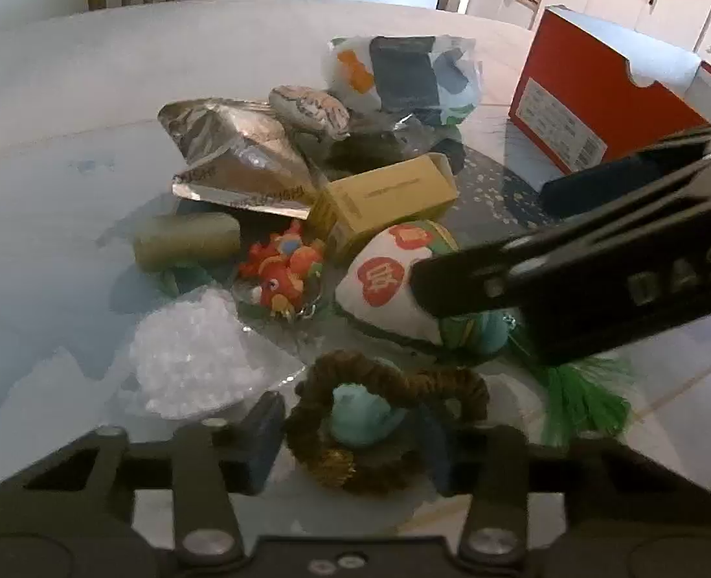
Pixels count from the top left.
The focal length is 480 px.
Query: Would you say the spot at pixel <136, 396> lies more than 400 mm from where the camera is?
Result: no
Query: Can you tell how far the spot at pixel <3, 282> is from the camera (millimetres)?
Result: 179
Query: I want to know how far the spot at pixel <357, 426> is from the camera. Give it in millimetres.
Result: 138
